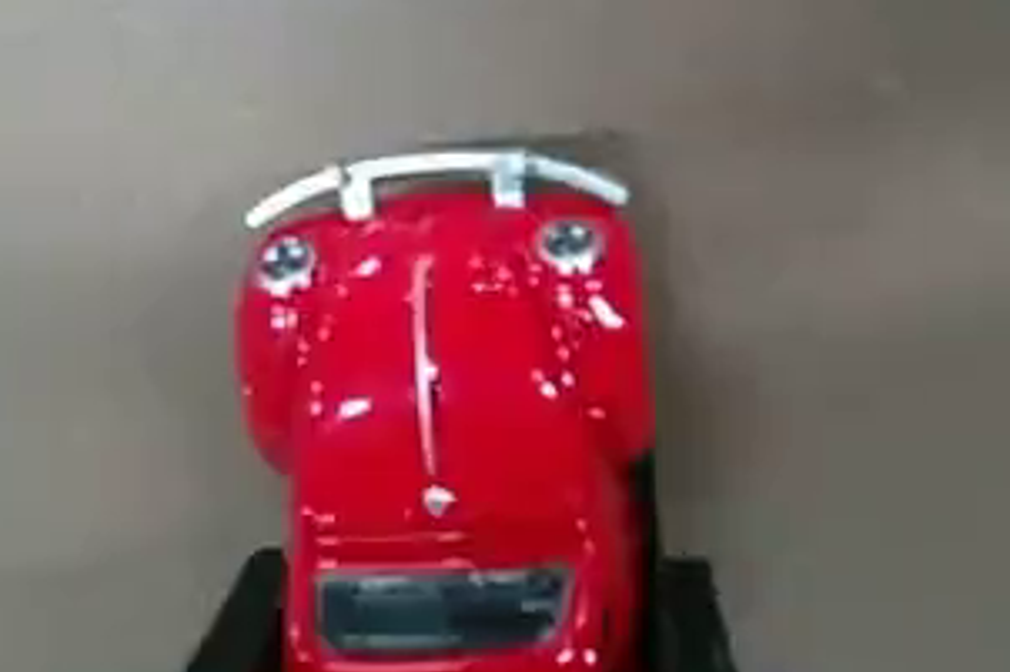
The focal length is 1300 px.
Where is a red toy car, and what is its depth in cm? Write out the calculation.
Location: (439, 322)
Opposite edges: (292, 585), (642, 554)
Span in pixels = √((642 - 292)² + (585 - 554)²) = 351 px
Actual span ≈ 3.5 cm
Distance = focal length · actual span / span in pixels = 1300 · 3.5 / 351 = 13.0 cm
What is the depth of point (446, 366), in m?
0.132
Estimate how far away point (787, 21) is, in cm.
14.8
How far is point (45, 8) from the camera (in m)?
0.156
